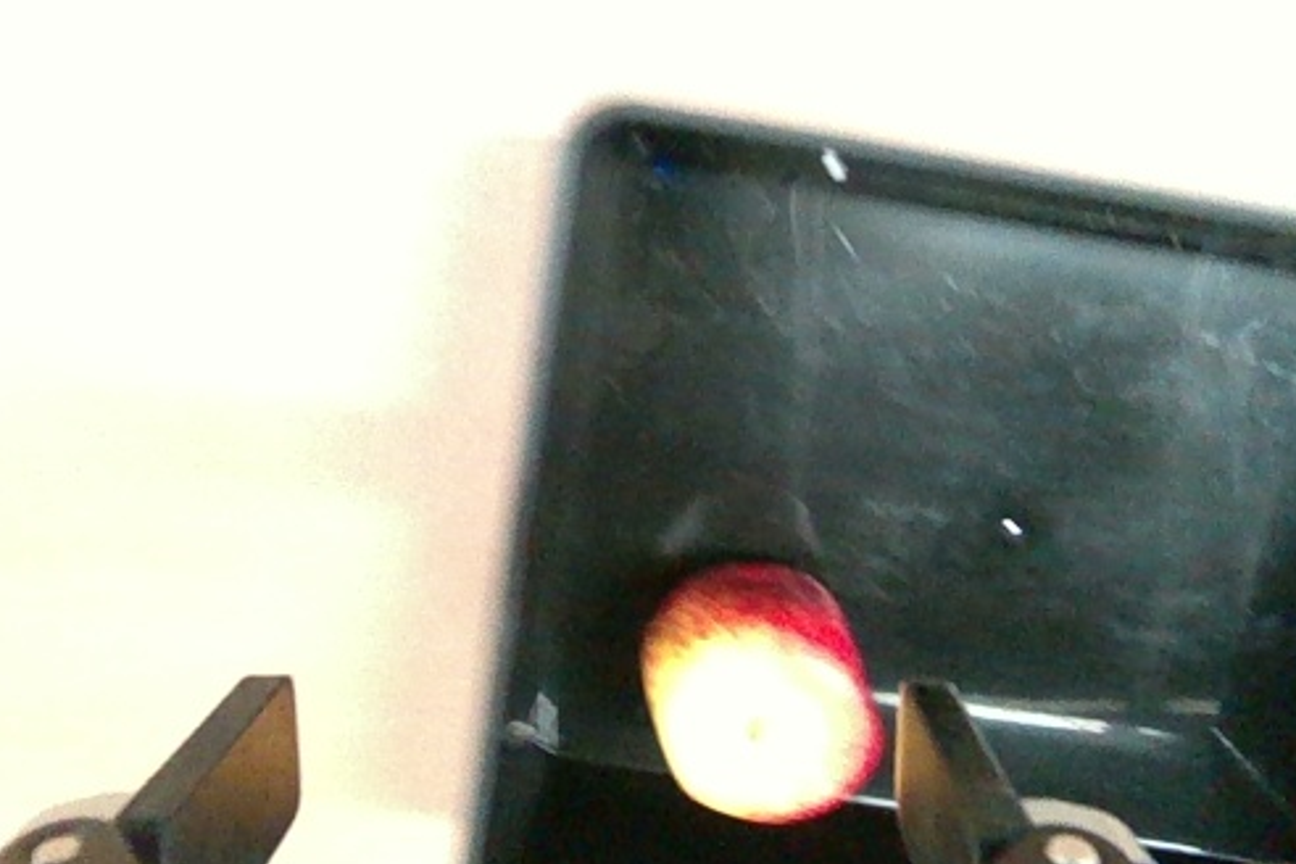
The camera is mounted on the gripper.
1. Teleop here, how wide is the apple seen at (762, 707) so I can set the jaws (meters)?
0.064 m
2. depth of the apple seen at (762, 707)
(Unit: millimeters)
291 mm
